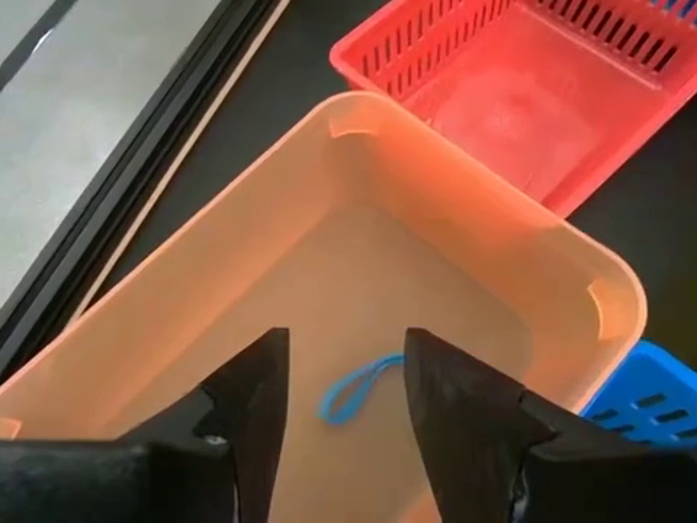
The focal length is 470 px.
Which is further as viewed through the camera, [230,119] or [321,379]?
[230,119]

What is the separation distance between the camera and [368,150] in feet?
0.64

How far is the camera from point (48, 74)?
51.36 inches

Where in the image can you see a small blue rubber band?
(360,391)

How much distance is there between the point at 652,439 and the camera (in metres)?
0.17

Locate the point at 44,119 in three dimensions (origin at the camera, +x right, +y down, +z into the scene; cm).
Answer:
(-85.4, -39.8, 124.5)

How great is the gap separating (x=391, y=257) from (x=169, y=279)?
0.327ft

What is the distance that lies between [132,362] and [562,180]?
20.8cm

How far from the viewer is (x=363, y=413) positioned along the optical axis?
0.19m

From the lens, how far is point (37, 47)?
134.7cm

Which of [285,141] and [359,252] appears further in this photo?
[359,252]

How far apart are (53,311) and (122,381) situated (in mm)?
54

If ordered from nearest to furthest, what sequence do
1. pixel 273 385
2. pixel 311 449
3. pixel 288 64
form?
pixel 273 385 < pixel 311 449 < pixel 288 64

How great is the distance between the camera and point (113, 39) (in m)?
1.35

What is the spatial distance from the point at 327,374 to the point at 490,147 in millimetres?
137

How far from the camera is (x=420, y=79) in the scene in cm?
24.9

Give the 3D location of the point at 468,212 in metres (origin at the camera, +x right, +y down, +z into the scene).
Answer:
(0.044, -0.018, 0.182)

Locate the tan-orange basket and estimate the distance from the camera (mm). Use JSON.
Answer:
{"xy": [478, 205], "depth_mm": 174}

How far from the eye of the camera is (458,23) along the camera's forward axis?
0.799ft
